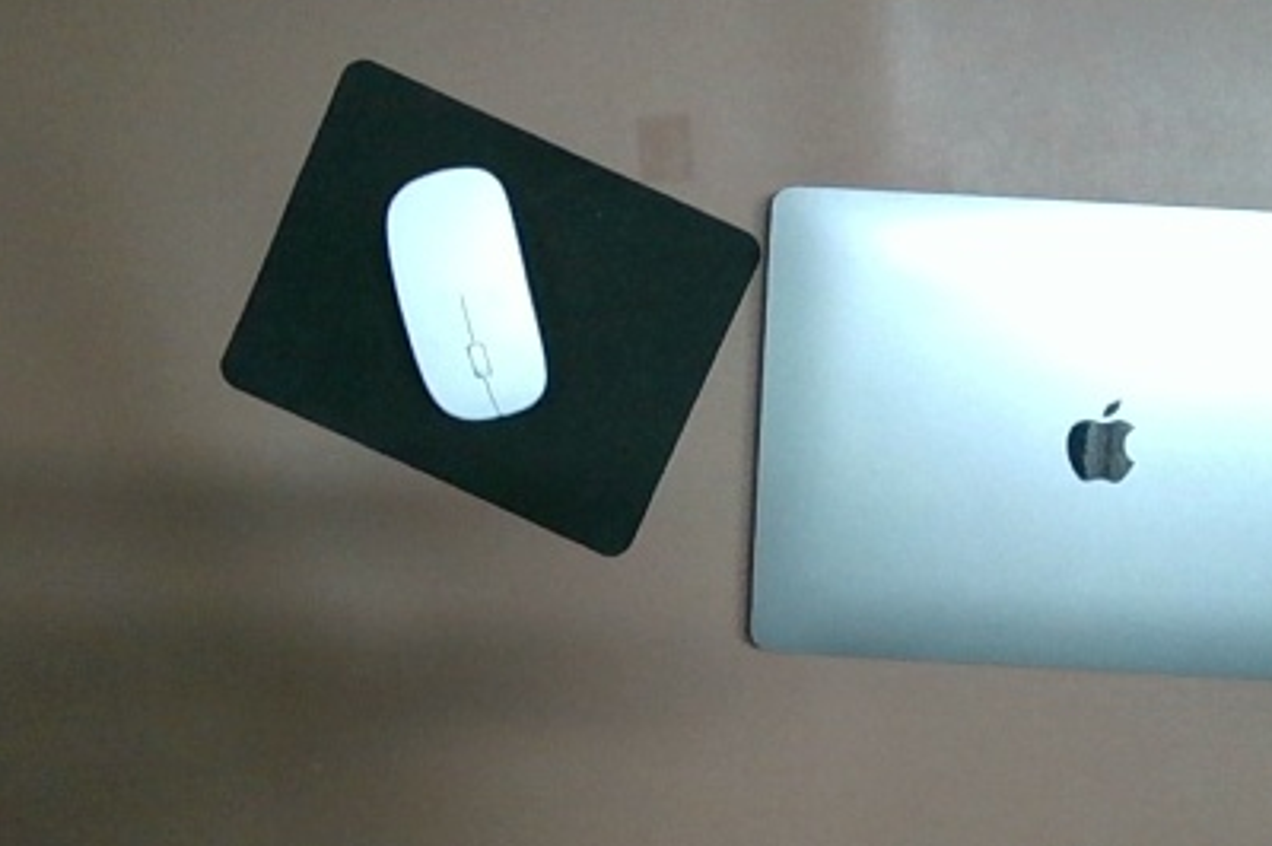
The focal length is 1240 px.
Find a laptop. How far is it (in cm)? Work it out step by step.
Location: (1076, 434)
Edges: (1087, 669), (1113, 205)
Apparent size = √((1113 - 1087)² + (669 - 205)²) = 465 px
Actual size ≈ 21.0 cm
Distance from the camera = focal length × actual size / apparent size = 1240 × 21.0 / 465 = 56.0 cm
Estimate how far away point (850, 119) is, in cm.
55.0
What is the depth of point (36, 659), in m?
0.582
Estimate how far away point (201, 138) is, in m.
0.558
